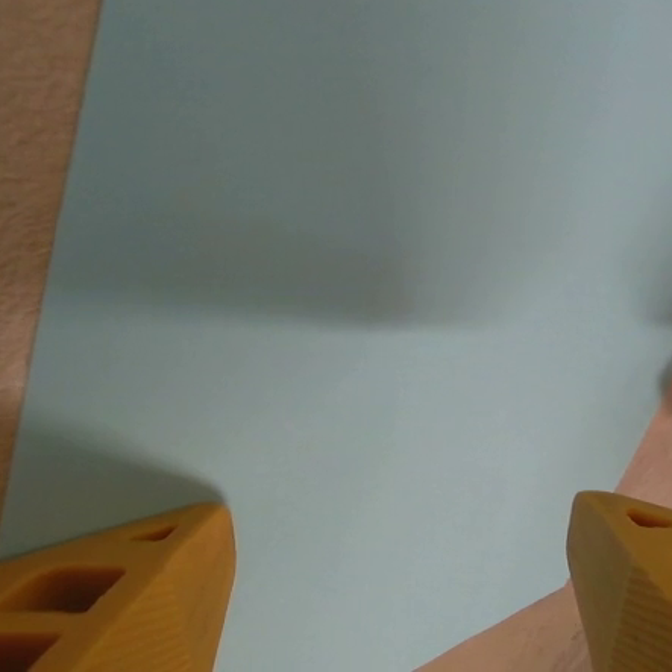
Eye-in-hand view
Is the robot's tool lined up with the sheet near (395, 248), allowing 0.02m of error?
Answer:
Nope.
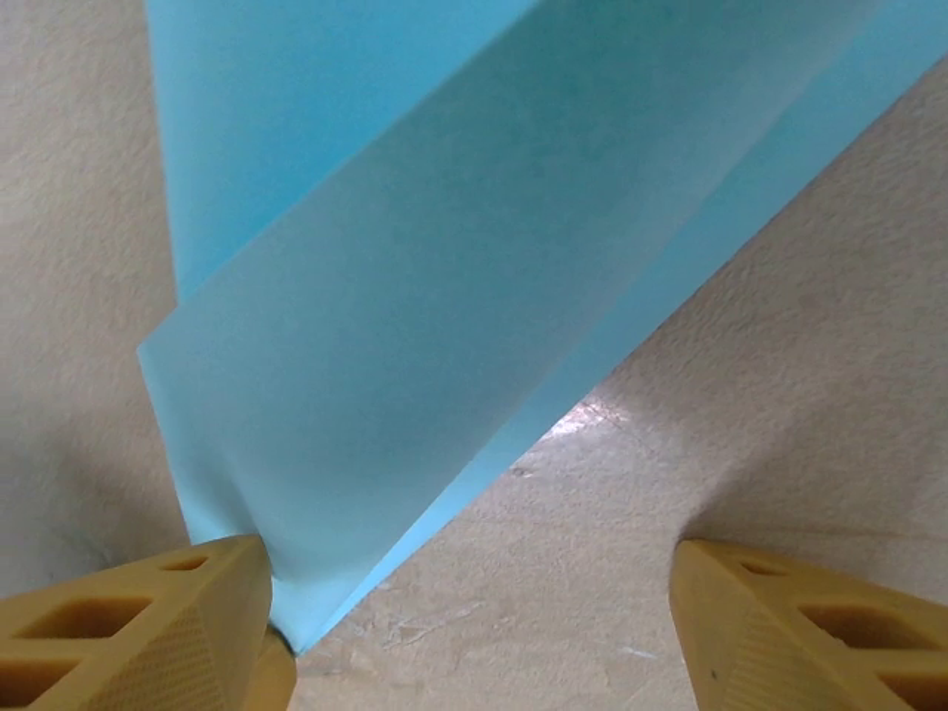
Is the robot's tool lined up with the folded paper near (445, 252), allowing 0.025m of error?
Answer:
Nope.
